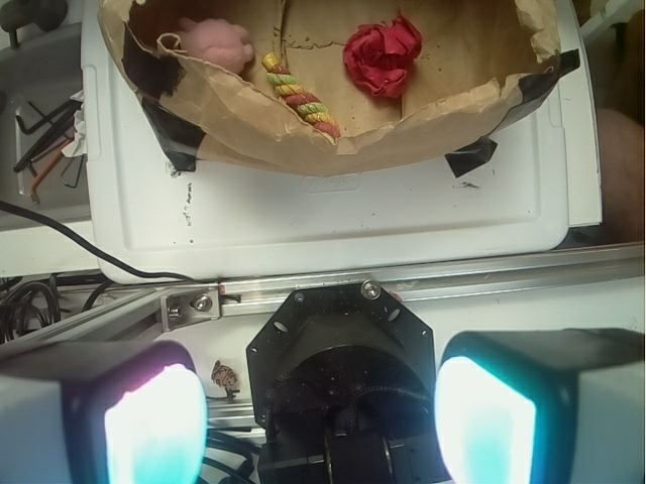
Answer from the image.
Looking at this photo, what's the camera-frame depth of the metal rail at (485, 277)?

26.9 centimeters

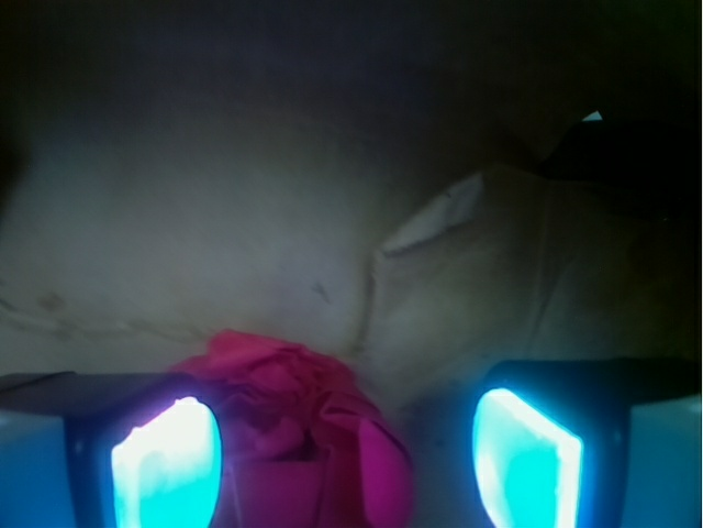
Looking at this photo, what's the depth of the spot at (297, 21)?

8.2 centimeters

